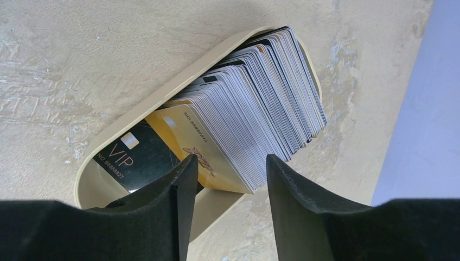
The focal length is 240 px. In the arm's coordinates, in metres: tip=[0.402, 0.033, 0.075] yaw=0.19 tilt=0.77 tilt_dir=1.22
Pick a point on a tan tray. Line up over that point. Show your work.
Tan tray: pixel (98, 190)
Going straight down, the gripper lands at: (227, 155)
Error right in the picture ≈ -0.082 m
Error up in the picture ≈ -0.031 m
Picture right, in the arm's axes = (cos(yaw), sin(yaw)) = (cos(0.19), sin(0.19)) = (0.982, 0.189)
Picture up, in the arm's axes = (-sin(yaw), cos(yaw)) = (-0.189, 0.982)
Move = error right * picture right + error up * picture up = -0.082 * (0.982, 0.189) + (-0.031) * (-0.189, 0.982) = (-0.075, -0.046) m
Goal = tip + move = (0.402, 0.033) + (-0.075, -0.046) = (0.327, -0.013) m
Length of the move = sqrt((-0.075)^2 + (-0.046)^2) = 0.088 m
Lined up before the move (within 0.02 m)? 0.088 >= 0.02, so no
